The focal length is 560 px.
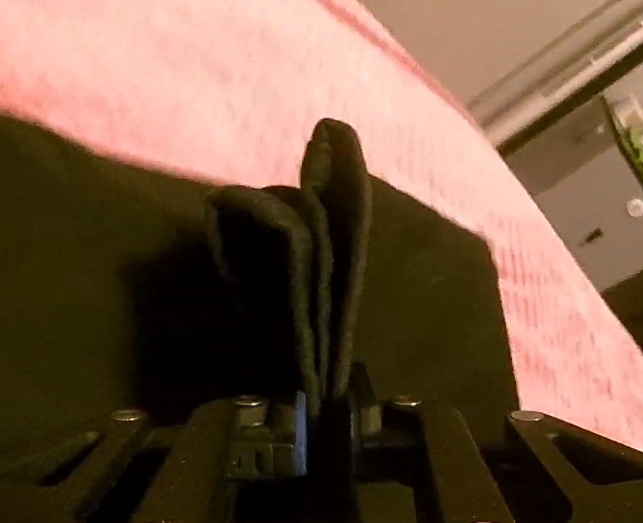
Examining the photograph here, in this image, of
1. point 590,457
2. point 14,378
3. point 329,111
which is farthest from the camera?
point 329,111

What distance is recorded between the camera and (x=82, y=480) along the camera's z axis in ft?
0.233

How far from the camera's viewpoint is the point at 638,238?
148.0 centimetres

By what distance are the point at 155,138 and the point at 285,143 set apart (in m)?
0.082

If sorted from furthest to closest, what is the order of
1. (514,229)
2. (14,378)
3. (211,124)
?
(514,229), (211,124), (14,378)

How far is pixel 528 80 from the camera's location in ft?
5.553

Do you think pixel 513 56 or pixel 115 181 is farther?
pixel 513 56

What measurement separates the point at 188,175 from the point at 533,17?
174.8cm

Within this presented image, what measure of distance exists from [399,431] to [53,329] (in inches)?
4.42

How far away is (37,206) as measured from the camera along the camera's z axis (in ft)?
0.557

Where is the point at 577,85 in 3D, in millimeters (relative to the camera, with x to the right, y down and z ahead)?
(759, -517, 1474)

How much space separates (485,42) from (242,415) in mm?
1864

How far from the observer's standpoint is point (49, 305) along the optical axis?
0.521 feet

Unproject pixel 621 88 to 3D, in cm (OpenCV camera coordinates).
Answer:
(96.8, -55.4, 155.2)

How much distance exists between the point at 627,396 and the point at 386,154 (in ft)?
1.206

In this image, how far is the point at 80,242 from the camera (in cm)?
17.5

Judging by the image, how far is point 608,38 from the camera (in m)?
1.467

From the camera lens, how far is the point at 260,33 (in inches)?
12.94

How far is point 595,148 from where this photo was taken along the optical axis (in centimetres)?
142.7

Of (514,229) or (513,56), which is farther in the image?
(513,56)

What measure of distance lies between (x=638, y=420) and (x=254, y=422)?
53.5cm

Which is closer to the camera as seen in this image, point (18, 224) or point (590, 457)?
point (590, 457)

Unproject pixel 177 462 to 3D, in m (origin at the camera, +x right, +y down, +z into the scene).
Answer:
(-0.022, 0.031, 0.079)
